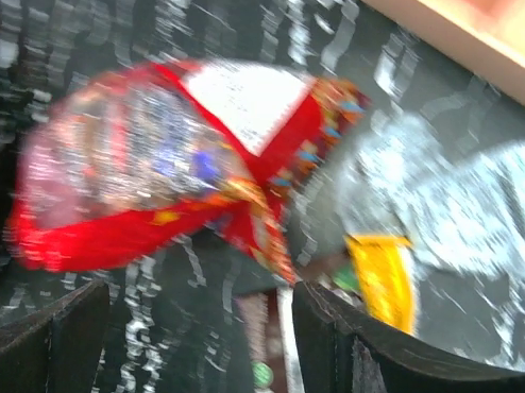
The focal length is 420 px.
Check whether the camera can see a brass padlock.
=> No.
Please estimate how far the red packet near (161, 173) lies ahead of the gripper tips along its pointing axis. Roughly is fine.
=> 9 cm.
